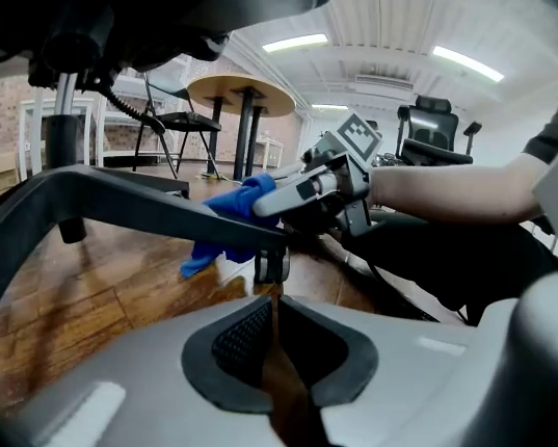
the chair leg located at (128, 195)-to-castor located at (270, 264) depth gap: 10.9 centimetres
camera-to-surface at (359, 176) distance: 16.9 centimetres
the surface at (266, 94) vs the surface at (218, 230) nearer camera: the surface at (218, 230)
